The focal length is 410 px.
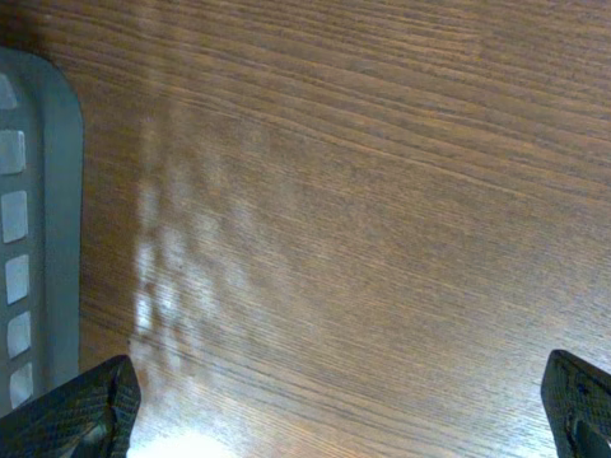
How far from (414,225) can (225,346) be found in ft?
0.466

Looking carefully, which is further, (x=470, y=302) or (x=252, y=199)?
(x=252, y=199)

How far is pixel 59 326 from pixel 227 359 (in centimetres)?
11.7

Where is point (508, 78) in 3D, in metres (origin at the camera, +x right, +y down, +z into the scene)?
(0.086, -0.064, 0.167)

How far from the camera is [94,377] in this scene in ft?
0.273

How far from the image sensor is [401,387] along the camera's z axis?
22.4 cm

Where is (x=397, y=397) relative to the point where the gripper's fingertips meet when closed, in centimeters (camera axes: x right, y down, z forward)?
(4.4, 6.0, 13.1)

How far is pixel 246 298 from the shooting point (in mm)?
247

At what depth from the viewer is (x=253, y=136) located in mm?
218

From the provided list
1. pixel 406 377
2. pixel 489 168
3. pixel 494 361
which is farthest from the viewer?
pixel 406 377

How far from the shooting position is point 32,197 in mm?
233

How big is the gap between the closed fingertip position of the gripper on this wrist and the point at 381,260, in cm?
12.0

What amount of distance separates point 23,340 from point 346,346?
186mm

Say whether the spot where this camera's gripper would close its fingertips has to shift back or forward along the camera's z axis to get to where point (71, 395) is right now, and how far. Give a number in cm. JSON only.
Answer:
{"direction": "back", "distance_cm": 1.8}

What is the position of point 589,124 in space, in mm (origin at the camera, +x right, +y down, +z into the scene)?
(118, -44, 160)

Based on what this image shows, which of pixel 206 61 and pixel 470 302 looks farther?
pixel 206 61

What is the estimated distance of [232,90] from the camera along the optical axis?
0.710 feet

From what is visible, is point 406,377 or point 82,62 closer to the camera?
point 406,377

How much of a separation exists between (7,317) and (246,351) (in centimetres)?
12.9

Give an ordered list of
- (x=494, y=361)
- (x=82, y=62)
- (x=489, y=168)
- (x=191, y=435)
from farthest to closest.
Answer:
(x=191, y=435), (x=82, y=62), (x=494, y=361), (x=489, y=168)

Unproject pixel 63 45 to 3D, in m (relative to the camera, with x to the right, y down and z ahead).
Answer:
(-0.138, -0.105, 0.248)

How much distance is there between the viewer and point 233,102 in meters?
0.218

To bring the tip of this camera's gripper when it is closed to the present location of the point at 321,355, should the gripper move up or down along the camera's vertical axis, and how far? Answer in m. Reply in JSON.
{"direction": "down", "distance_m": 0.039}

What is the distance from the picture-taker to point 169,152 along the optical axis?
0.788 feet

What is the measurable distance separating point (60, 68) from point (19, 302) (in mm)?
136

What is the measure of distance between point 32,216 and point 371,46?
0.199m

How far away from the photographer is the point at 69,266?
0.924 feet
